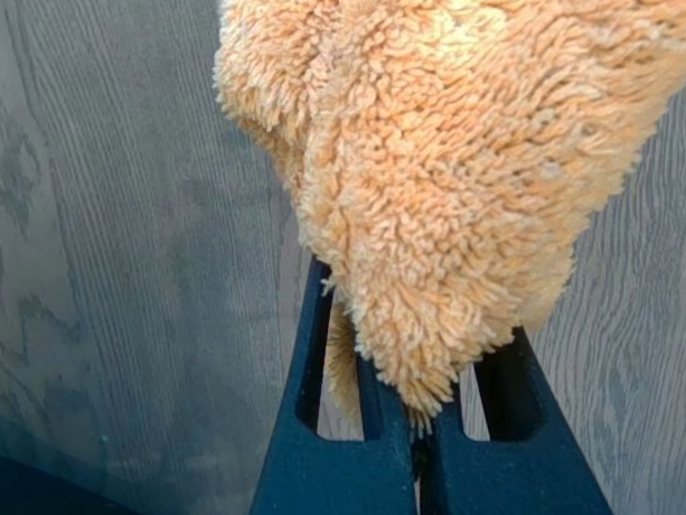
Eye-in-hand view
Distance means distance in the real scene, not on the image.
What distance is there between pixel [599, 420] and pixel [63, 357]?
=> Around 37.6 centimetres
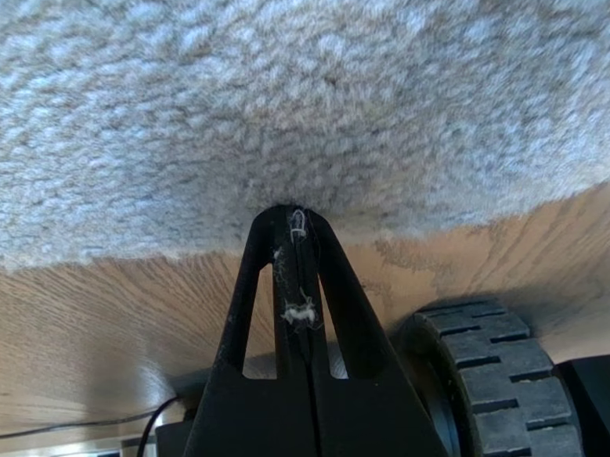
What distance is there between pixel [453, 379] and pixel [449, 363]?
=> Around 0.9 centimetres
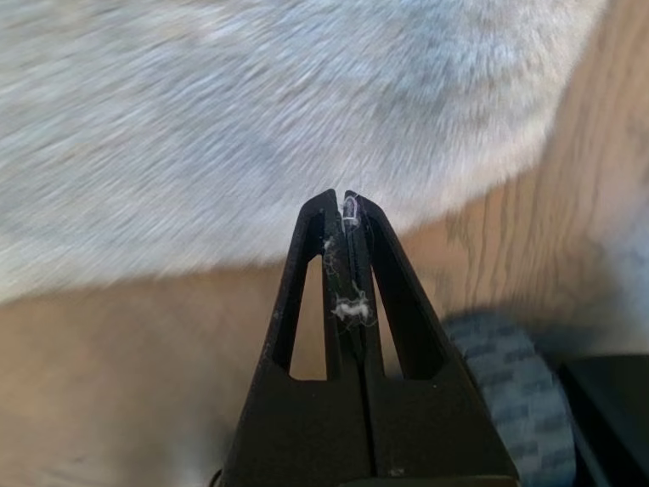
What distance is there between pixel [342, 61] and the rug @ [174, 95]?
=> Around 7.0 centimetres
